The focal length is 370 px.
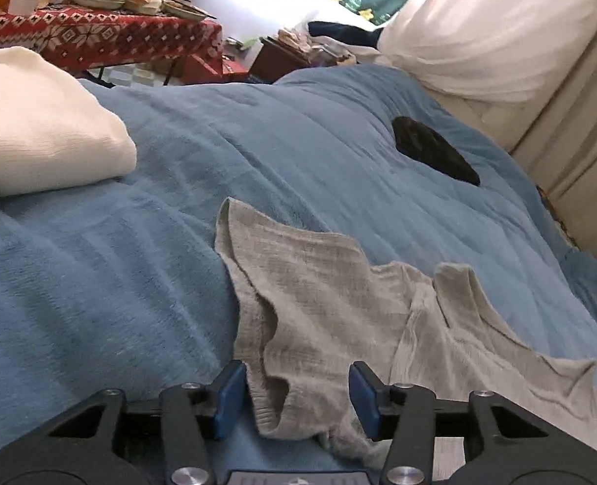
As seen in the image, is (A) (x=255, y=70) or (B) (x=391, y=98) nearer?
(B) (x=391, y=98)

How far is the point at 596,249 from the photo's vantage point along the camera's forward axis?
1482mm

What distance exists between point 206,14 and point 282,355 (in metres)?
1.393

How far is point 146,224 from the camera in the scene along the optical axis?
169 mm

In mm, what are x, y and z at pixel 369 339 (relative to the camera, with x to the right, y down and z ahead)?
(47, 63, 232)

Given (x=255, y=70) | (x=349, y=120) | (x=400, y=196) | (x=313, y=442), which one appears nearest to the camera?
(x=313, y=442)

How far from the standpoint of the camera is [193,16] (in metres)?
1.108

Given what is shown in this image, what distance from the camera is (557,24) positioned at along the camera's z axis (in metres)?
1.193

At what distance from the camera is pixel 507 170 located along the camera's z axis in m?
1.303

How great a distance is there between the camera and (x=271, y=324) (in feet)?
0.603

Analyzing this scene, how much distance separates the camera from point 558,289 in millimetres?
605

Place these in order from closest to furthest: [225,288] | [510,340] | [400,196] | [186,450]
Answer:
1. [186,450]
2. [225,288]
3. [510,340]
4. [400,196]

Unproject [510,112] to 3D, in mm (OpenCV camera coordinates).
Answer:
(1017, -661, 1485)

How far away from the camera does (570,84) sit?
4.124 feet

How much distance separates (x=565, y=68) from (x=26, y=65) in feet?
6.337

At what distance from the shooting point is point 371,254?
13.49 inches

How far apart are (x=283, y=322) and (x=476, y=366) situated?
20.0 cm

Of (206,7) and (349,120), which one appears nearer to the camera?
(349,120)

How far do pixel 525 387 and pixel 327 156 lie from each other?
1.156ft

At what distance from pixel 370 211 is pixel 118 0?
102.0 centimetres

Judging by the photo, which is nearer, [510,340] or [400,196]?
[510,340]

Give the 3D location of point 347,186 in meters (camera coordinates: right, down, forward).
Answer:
(0.056, -0.065, 0.417)

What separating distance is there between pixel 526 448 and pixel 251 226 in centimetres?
20.5
